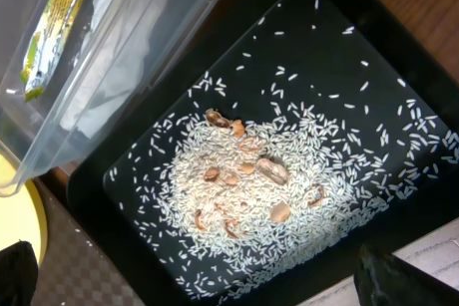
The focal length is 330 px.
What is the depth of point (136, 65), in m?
0.266
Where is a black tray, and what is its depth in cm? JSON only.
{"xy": [415, 215], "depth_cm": 21.6}
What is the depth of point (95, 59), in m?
0.200
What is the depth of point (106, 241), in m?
0.286
